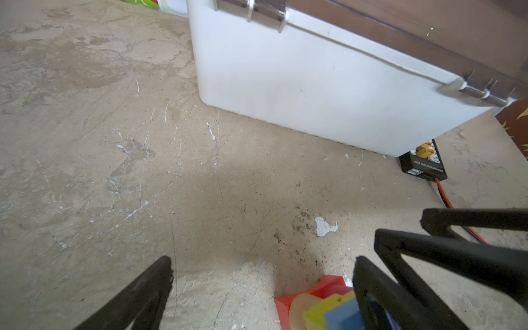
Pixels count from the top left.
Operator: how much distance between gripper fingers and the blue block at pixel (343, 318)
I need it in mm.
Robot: 45 millimeters.
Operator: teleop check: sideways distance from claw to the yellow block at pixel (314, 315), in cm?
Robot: Right: 3.2 centimeters.
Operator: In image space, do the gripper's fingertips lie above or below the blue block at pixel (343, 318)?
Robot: Above.
